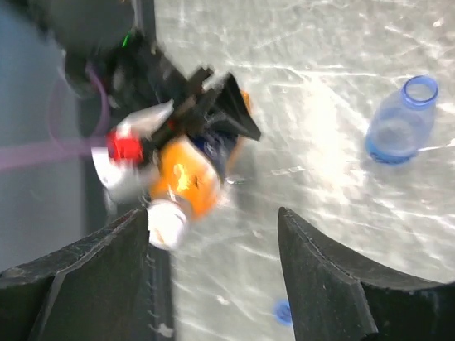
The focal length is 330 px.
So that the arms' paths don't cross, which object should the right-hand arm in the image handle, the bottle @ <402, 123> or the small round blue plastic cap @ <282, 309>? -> the bottle
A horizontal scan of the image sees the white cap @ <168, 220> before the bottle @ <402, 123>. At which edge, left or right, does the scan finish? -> right
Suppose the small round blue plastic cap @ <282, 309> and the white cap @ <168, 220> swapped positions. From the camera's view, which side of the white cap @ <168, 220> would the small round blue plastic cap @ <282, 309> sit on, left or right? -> left
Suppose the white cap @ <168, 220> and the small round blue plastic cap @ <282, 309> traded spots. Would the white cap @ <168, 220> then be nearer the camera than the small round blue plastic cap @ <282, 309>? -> no
